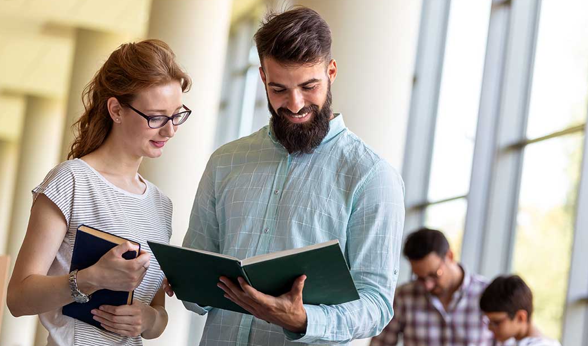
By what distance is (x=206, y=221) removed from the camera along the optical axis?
2.57 m

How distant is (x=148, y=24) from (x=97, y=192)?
5476 mm

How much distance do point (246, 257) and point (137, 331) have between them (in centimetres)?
40

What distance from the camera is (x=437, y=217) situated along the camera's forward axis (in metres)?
7.07

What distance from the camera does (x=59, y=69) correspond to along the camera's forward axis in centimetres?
1471

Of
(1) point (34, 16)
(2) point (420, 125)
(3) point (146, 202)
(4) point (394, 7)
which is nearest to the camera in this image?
(3) point (146, 202)

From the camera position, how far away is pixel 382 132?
4.56 metres

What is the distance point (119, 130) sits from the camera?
253 centimetres

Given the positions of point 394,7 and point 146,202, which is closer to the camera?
point 146,202

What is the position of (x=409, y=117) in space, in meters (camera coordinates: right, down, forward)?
(1.06, -0.51, 7.56)

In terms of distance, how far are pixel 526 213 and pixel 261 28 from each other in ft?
13.0

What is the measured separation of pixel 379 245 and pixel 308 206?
0.77ft

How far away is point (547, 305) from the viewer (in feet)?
18.2

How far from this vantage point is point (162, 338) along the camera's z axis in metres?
7.06

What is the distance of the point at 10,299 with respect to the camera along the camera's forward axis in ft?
7.70

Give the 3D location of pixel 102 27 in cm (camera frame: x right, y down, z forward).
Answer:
(-285, -216, 1223)

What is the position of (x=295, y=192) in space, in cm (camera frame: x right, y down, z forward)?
(1, 6, 239)

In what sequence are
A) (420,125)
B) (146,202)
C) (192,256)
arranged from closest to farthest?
(192,256), (146,202), (420,125)

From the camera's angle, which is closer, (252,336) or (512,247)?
(252,336)

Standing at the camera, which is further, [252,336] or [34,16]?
[34,16]

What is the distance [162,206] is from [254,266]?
79 cm

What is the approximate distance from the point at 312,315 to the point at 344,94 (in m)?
2.44

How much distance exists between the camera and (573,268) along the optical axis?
5108 mm
